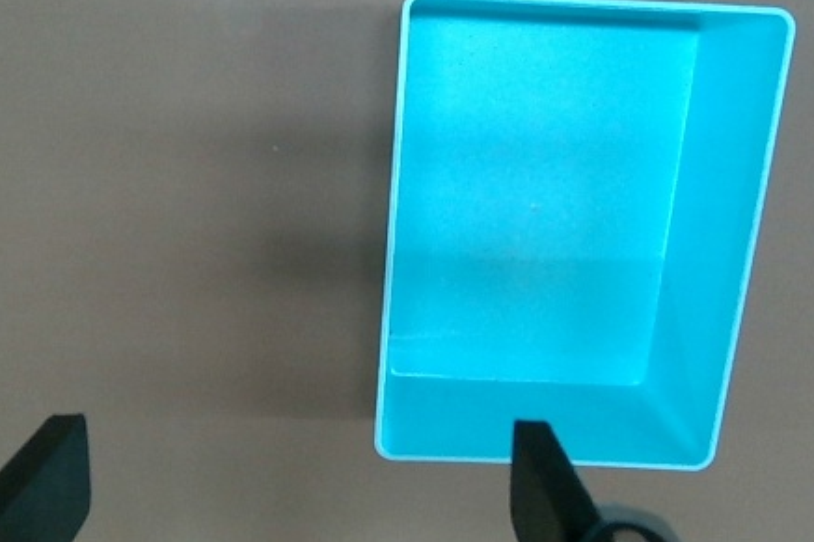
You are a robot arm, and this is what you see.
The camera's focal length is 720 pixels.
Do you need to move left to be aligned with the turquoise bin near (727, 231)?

No

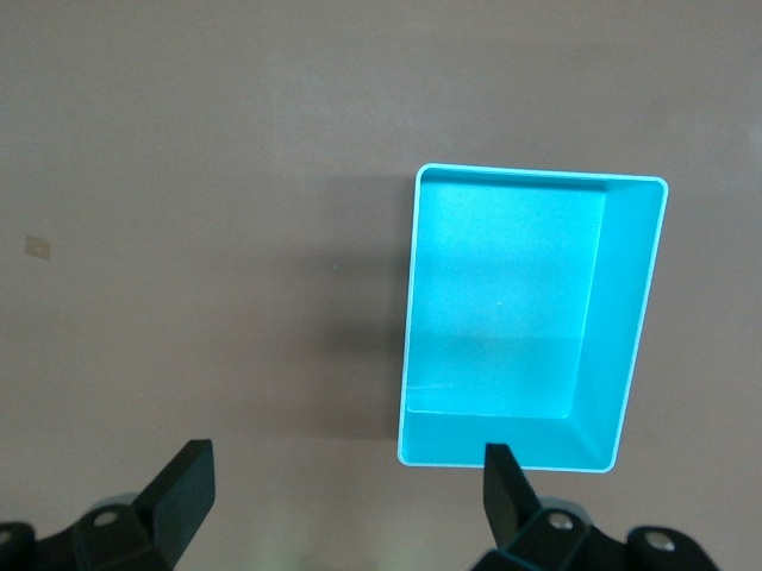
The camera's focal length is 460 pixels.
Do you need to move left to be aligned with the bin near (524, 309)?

No

